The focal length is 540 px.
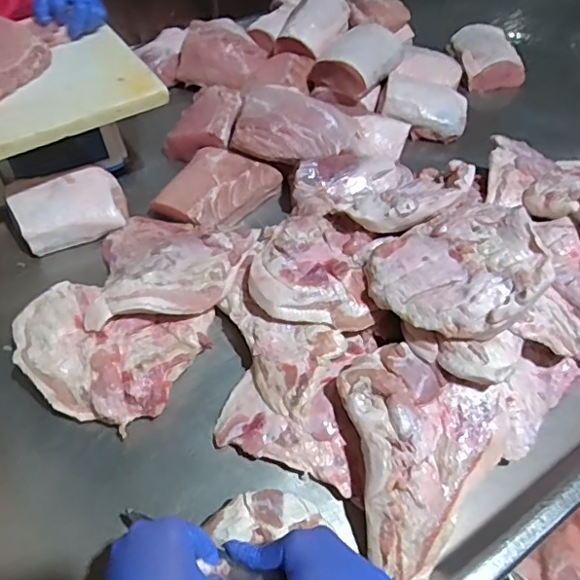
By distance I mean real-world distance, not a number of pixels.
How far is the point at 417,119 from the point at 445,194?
0.361 m

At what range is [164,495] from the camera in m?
0.603

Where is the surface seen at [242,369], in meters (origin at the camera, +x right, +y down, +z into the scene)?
(-0.061, 0.102, 0.697)

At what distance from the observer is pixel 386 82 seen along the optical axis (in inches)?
40.69

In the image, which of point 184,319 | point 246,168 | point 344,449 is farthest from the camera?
point 246,168

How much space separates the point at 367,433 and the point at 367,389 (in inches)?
1.90

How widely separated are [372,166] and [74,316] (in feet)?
1.624

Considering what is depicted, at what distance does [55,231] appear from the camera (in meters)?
0.795

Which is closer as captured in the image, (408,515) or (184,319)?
(408,515)

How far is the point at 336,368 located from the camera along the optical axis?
66.0 cm

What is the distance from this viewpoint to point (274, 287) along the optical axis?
26.49 inches

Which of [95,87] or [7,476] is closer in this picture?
[7,476]

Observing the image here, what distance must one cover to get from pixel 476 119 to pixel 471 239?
492mm

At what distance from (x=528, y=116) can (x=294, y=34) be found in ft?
1.769

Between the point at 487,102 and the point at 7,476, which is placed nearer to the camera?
the point at 7,476

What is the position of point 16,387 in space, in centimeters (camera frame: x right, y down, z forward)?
(-34.2, 12.2, 67.4)

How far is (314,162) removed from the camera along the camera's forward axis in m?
0.856

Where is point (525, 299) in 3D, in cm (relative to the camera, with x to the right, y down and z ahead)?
(25.4, 1.0, 58.0)

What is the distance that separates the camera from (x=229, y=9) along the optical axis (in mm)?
2291

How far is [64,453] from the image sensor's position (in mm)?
633

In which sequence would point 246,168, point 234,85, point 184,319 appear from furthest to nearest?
point 234,85 > point 246,168 > point 184,319

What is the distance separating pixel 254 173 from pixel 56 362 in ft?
1.375

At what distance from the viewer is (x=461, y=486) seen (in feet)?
1.904
